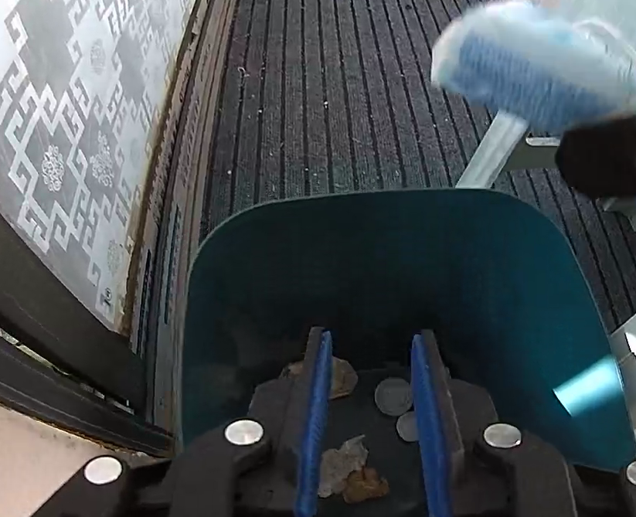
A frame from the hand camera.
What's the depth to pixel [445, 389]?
Around 97 mm.

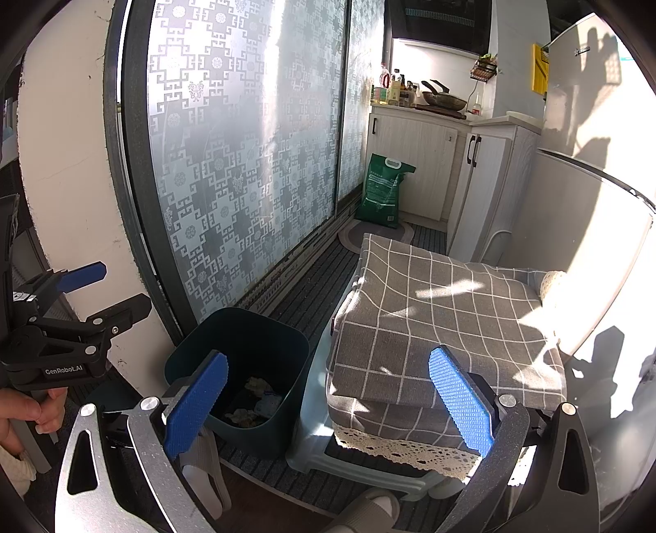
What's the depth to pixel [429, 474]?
Around 310 mm.

